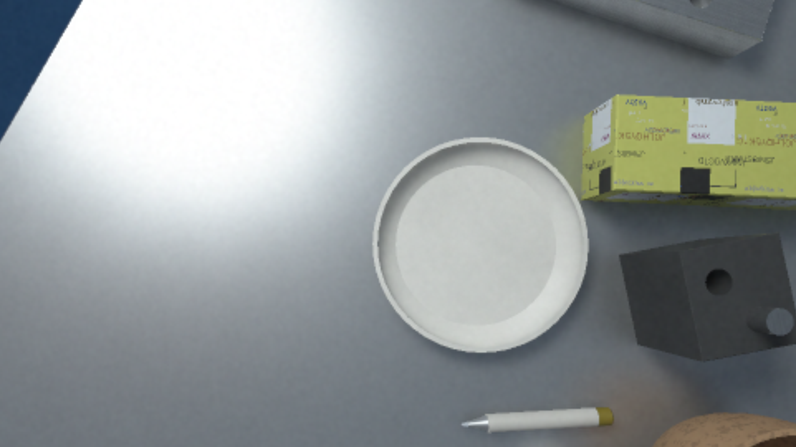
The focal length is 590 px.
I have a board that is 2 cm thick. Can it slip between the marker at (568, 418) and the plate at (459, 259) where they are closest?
yes

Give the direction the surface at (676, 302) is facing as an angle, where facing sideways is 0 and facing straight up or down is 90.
roughly 0°

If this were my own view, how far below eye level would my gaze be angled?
roughly 84°

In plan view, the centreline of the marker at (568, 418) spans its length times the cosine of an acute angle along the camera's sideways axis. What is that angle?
roughly 4°

